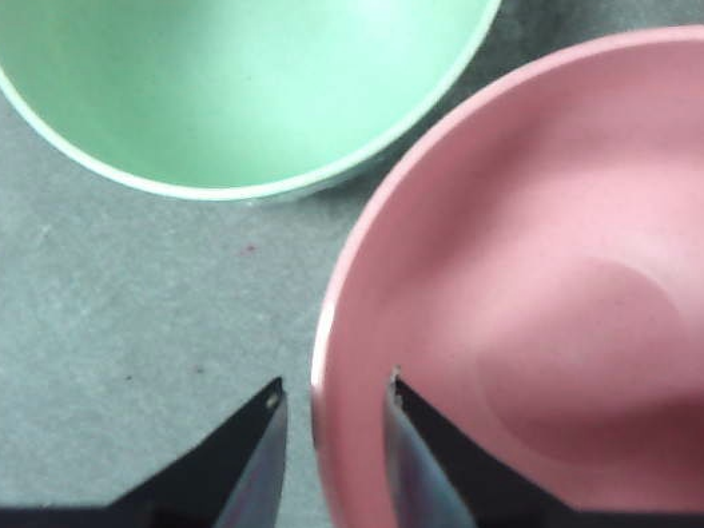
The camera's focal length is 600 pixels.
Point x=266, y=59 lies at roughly 8.5 inches from the camera.
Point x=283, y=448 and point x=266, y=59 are 5.8 inches apart.
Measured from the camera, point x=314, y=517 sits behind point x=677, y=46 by 3.7 inches.
